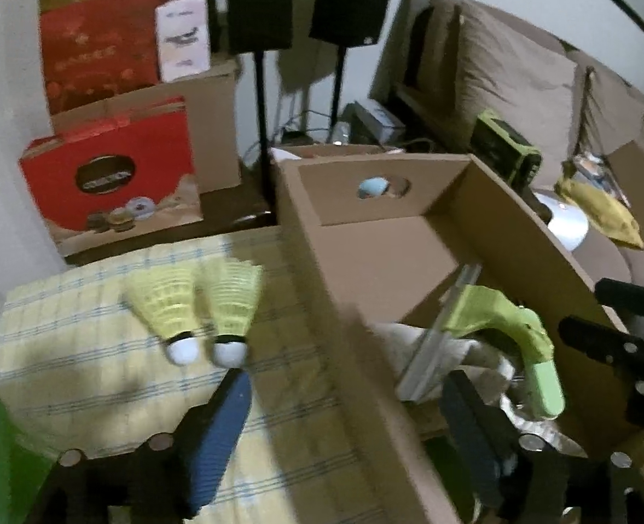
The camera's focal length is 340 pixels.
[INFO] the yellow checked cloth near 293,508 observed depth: 18.7 cm
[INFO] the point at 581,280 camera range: 23.9 cm
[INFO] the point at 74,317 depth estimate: 27.5 cm
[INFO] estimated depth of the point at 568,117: 86.5 cm
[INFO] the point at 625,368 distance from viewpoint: 10.0 cm
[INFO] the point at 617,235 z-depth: 77.6 cm
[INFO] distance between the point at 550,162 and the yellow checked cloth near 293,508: 112.8 cm
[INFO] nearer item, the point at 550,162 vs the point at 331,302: the point at 331,302
